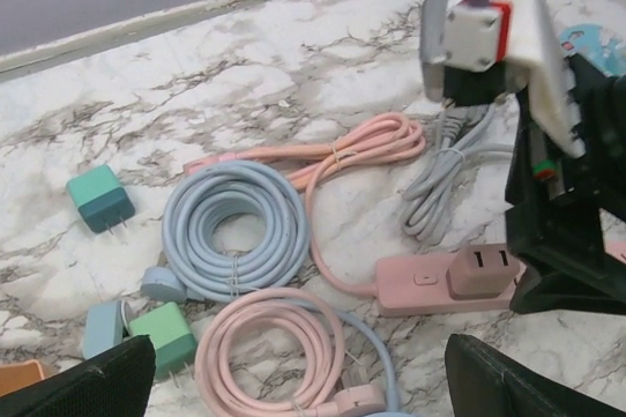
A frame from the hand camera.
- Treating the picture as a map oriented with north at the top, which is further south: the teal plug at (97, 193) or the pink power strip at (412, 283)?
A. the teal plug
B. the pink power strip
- B
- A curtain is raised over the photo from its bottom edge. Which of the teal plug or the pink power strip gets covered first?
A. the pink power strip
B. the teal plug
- A
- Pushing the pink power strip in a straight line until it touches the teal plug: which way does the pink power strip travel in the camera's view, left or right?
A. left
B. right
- A
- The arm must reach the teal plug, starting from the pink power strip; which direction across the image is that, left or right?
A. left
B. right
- A
